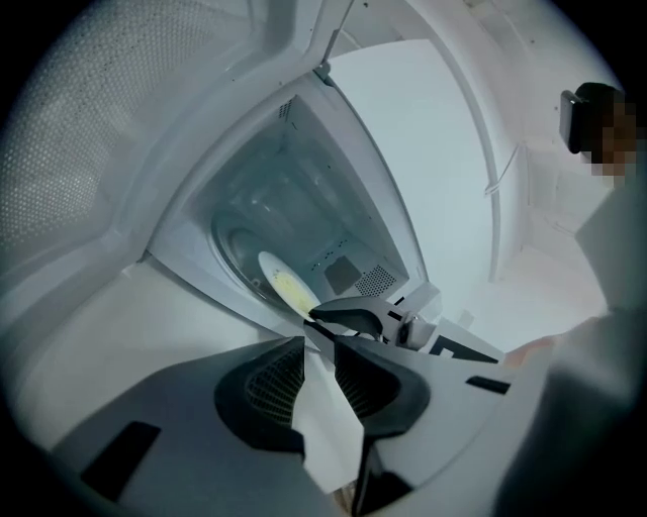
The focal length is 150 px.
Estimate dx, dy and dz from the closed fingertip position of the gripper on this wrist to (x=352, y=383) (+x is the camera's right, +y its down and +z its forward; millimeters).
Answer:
(11, 28, -25)

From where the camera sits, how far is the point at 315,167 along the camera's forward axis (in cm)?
28.2

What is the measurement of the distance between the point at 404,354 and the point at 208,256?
20.6 centimetres

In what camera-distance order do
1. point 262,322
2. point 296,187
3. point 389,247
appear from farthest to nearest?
1. point 296,187
2. point 389,247
3. point 262,322

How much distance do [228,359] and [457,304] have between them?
1757 mm

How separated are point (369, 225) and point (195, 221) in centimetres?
28.5

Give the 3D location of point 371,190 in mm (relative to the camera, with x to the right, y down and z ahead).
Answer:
(50, -73, 146)

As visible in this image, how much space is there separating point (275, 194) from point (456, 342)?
413 mm

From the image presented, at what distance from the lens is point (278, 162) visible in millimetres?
310

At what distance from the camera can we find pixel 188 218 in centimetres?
14.4

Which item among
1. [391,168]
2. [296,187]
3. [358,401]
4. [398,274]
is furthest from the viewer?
[296,187]

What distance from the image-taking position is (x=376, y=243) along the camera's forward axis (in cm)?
29.8

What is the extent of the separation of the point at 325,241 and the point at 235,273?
0.30m

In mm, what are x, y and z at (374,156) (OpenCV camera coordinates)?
(50, -103, 128)

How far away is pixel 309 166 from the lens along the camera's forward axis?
0.29 m

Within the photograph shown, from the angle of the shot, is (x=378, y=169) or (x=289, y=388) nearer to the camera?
(x=289, y=388)

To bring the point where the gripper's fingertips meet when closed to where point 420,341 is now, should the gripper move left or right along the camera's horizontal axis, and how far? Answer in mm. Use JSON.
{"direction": "right", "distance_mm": 71}

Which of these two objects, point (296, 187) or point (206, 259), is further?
point (296, 187)

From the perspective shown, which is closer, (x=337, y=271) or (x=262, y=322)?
(x=262, y=322)

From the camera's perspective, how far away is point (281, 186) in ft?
1.13

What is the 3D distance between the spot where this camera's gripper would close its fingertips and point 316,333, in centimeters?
7.0

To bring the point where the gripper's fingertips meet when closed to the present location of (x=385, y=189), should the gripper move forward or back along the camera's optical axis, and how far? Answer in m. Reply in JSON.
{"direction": "forward", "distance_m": 0.039}

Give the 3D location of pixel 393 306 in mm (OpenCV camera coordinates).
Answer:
(80, 52, 161)

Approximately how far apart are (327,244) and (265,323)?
300 mm

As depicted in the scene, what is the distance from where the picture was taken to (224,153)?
0.10m

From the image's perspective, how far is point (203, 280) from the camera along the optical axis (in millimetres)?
145

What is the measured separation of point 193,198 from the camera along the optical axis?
126 millimetres
